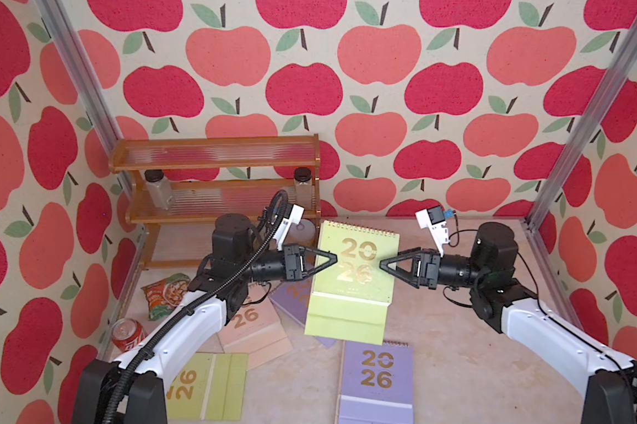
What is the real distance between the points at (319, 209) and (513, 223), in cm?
62.1
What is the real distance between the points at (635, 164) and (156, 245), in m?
1.21
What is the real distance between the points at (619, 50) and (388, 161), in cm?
55.5
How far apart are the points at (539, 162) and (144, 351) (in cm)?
109.8
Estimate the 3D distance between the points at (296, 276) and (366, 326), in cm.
16.4
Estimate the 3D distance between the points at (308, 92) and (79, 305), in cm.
72.1
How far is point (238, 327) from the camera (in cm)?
99.0
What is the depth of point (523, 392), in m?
0.89
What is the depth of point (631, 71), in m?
0.88
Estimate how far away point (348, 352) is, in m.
0.91
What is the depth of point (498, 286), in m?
0.69
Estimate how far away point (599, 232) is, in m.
0.98
